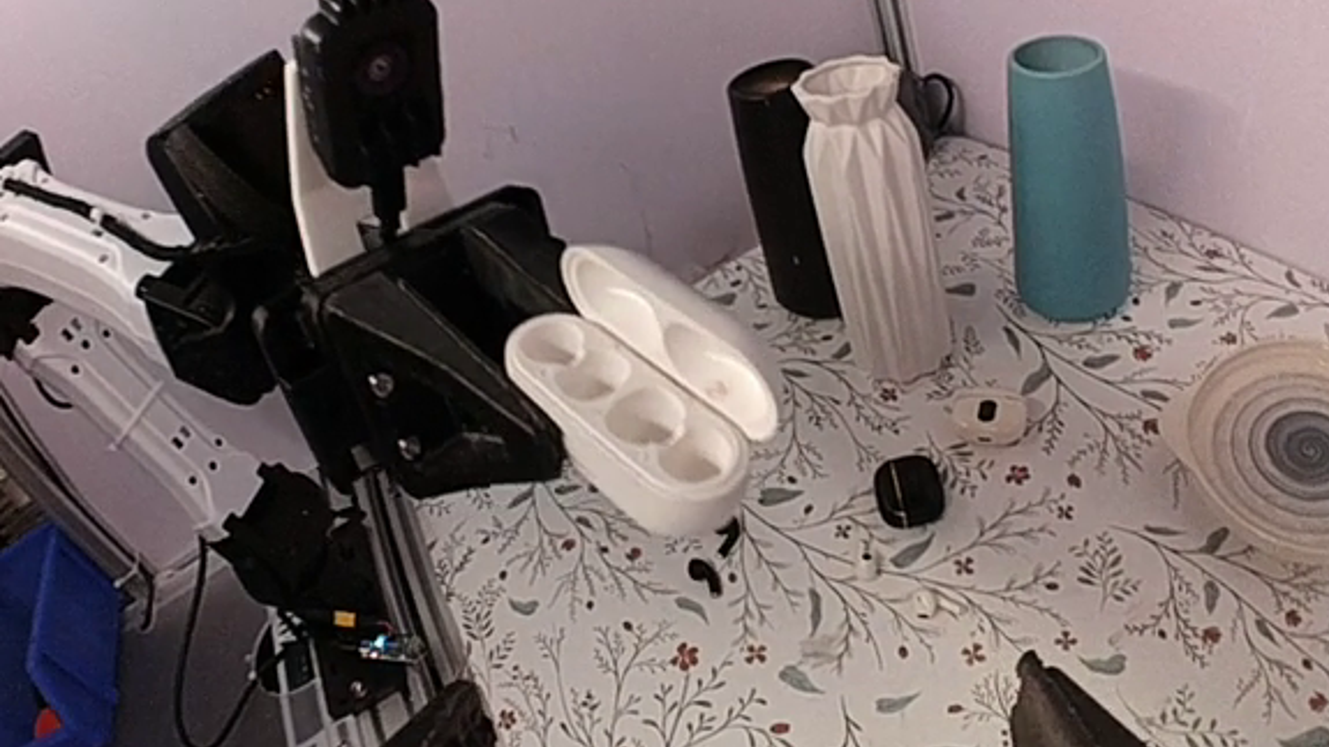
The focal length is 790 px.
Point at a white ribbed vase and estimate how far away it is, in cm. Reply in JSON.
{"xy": [865, 165], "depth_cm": 49.3}
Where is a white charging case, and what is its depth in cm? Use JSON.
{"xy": [655, 385], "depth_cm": 16.3}
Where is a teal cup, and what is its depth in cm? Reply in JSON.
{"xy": [1071, 211], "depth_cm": 53.3}
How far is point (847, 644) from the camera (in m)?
0.445
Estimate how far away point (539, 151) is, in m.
0.724
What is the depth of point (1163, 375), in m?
0.528
